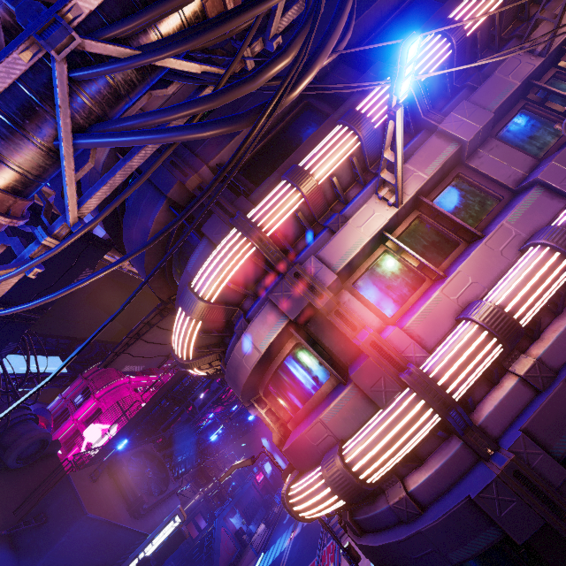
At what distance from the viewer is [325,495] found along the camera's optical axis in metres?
5.24

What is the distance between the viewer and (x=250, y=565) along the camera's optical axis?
1022 inches

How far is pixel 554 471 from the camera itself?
4.34 meters

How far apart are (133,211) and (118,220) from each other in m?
2.57

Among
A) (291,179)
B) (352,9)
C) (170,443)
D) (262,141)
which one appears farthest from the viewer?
(170,443)

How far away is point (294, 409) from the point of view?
7.11m

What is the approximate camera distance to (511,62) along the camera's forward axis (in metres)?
6.63

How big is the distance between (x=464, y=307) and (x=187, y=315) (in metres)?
5.80

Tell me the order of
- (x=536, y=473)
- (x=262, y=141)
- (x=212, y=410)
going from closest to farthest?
(x=536, y=473) < (x=262, y=141) < (x=212, y=410)

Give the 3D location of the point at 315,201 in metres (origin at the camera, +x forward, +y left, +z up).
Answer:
(6.52, -0.74, 1.88)

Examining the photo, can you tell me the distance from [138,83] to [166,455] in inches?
1236

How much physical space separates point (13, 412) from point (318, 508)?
26.2m

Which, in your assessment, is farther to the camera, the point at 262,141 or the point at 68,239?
the point at 262,141

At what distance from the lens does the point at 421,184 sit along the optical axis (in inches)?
246

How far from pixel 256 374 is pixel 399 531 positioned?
3986 millimetres

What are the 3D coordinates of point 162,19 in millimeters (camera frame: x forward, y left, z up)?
(4285, 1828, 3984)

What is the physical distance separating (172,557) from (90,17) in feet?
187

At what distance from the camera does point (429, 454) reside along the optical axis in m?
5.27

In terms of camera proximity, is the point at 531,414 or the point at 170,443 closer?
the point at 531,414

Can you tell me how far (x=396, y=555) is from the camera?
5.20 m

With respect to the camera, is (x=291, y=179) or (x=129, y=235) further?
(x=129, y=235)

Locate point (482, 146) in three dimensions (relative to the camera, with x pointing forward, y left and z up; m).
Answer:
(6.64, -4.68, 3.20)

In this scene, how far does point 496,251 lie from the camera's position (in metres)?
5.53
